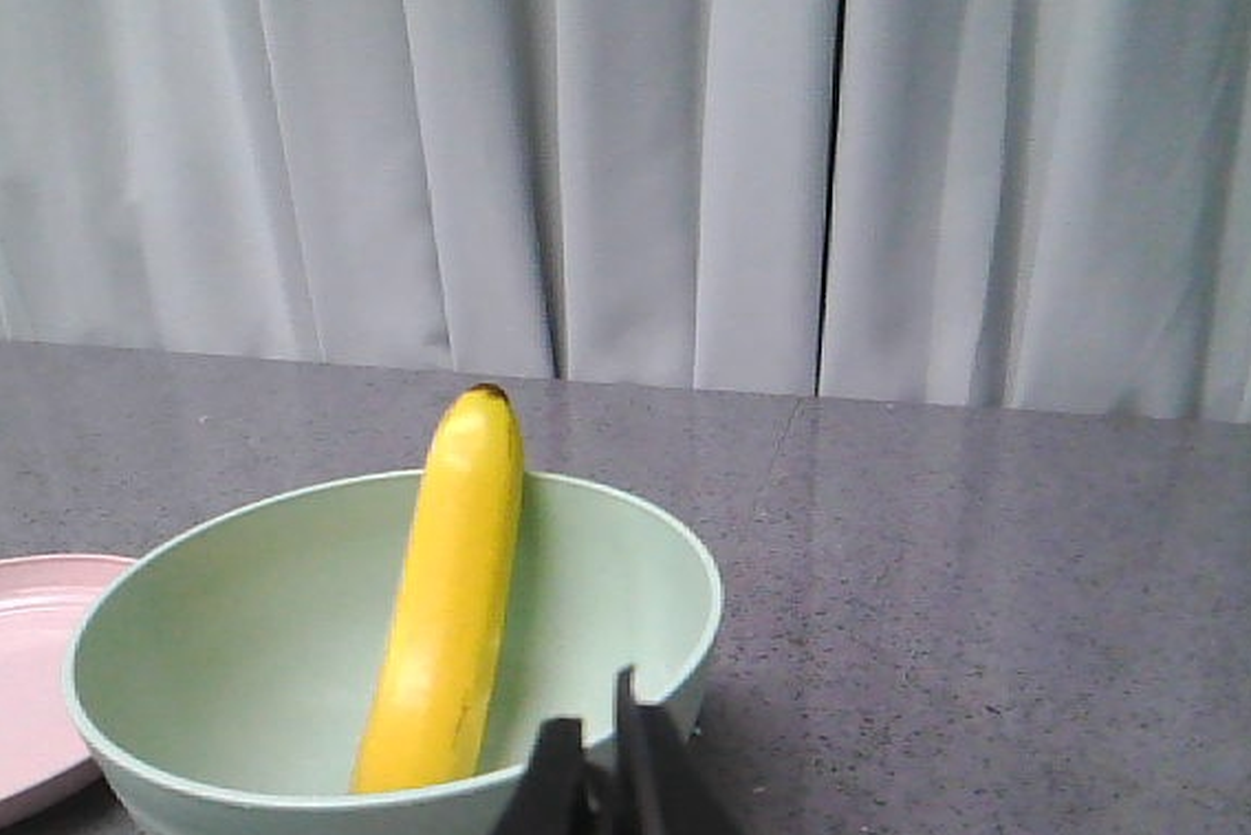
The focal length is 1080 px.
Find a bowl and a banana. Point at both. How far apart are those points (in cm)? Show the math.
Bowl: at (225, 662), depth ≈ 39.3 cm
Banana: at (426, 728), depth ≈ 35.7 cm
Difference in the image plane ≈ 7.9 cm
Depth difference = 39.3 − 35.7 = 3.6 cm
Straight-line distance = √(difference in the image plane² + depth difference²) = √(7.9² + 3.6²) = 8.7 cm
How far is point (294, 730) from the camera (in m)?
0.401
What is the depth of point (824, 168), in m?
0.716
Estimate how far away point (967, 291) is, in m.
0.721
